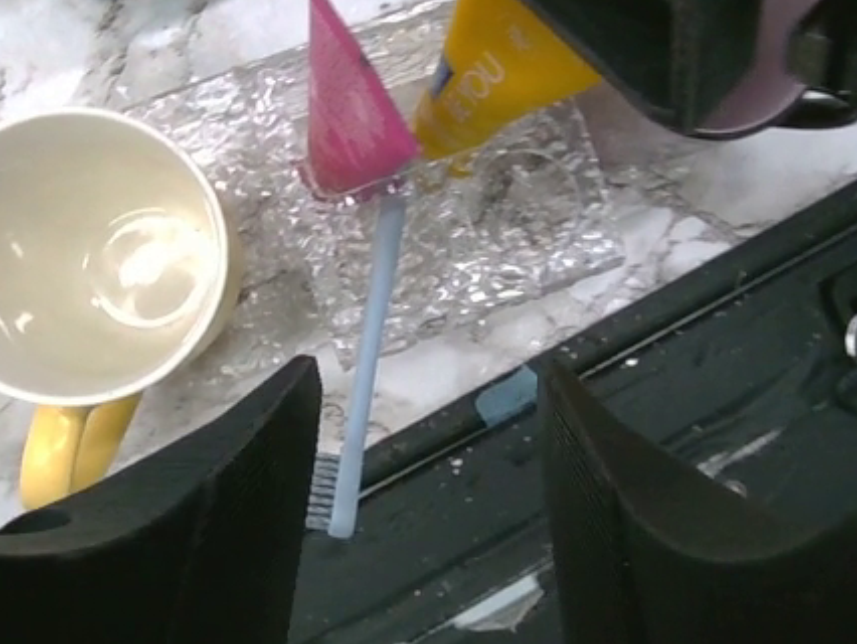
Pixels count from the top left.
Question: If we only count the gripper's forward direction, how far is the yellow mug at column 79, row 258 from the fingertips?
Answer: 4.6 in

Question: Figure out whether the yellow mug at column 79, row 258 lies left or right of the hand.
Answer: left

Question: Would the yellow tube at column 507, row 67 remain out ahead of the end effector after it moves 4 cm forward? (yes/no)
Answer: yes

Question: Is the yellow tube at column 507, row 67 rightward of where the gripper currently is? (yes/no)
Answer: yes

